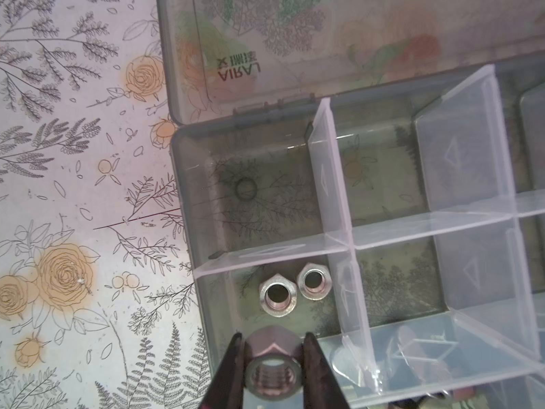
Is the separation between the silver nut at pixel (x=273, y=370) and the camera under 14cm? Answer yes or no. Yes
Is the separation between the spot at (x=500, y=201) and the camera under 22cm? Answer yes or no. Yes
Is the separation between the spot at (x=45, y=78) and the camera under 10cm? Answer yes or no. No
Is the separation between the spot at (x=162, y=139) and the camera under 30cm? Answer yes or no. Yes
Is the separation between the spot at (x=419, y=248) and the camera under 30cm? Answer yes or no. Yes
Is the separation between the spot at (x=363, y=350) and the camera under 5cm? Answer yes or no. No
